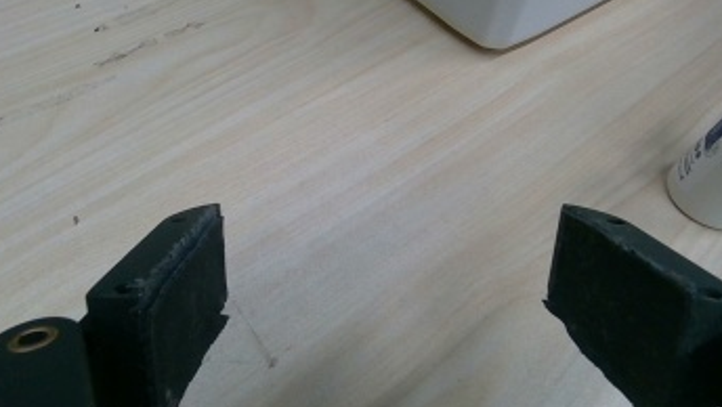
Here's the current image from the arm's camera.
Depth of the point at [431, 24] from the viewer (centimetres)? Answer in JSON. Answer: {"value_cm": 21.7}
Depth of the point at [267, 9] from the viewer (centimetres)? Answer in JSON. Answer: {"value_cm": 21.9}
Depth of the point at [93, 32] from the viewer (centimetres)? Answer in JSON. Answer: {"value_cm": 20.6}
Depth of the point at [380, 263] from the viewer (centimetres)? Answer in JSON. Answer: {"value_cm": 15.0}
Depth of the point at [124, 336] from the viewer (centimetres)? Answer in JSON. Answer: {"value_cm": 6.3}
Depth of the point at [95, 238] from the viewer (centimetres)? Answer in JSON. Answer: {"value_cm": 15.0}
